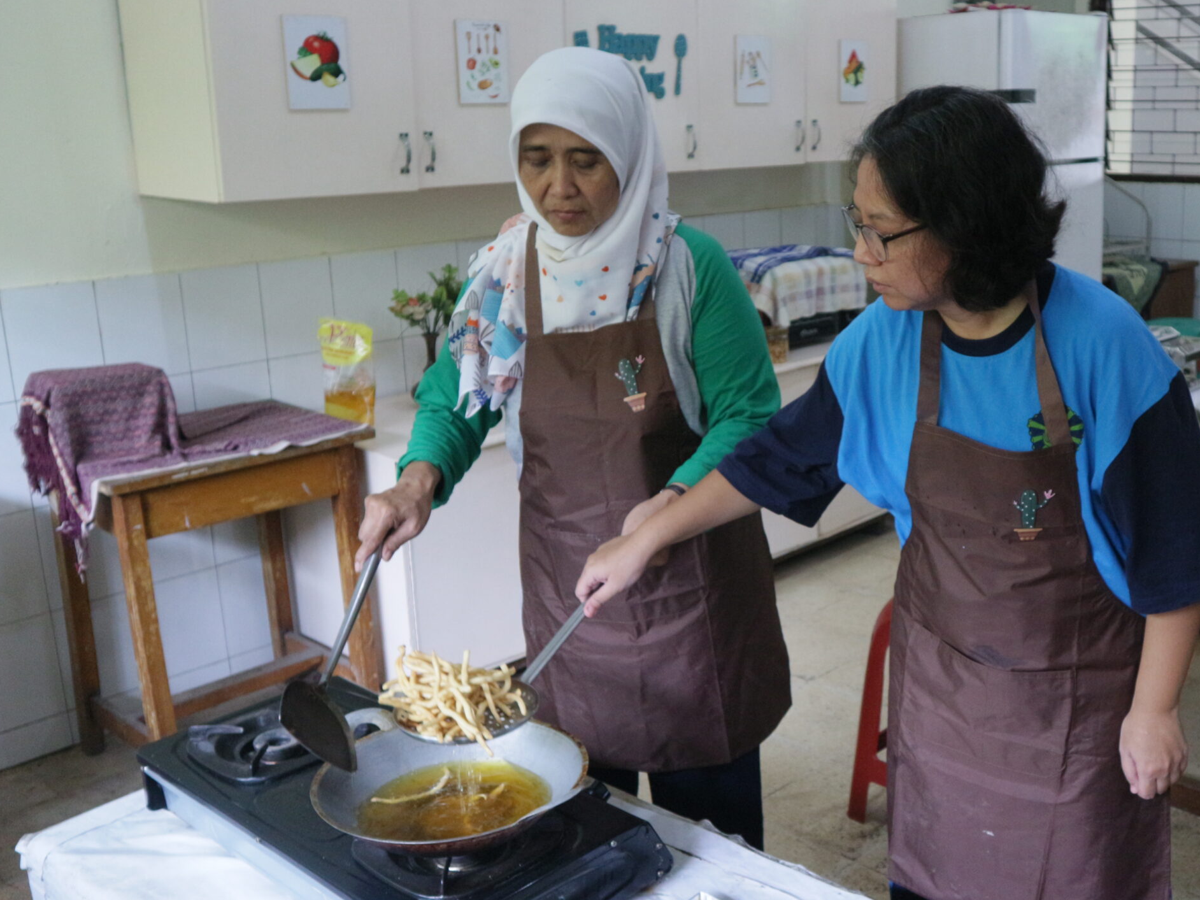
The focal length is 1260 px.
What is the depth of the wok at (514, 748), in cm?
135.1
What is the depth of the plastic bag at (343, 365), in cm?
316.2
